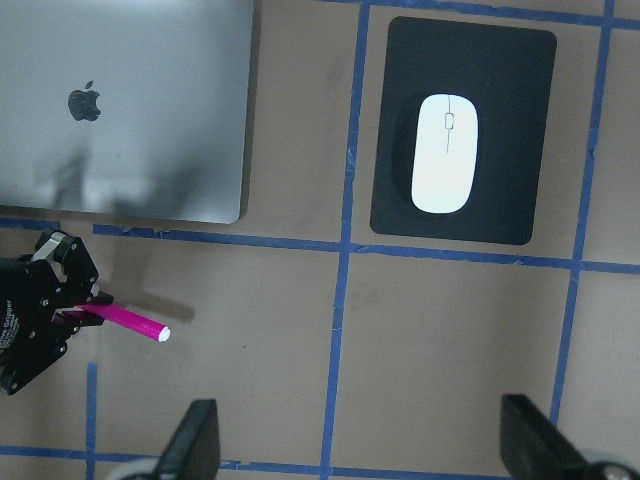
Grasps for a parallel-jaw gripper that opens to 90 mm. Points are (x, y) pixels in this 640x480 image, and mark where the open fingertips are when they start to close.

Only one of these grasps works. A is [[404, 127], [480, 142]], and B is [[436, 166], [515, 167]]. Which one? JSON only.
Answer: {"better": "A", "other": "finger_hits_object"}

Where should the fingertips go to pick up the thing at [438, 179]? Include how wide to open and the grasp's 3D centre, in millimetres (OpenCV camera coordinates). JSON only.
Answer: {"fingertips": [[400, 152], [479, 158]], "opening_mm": 78, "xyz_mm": [115, -82, 453]}

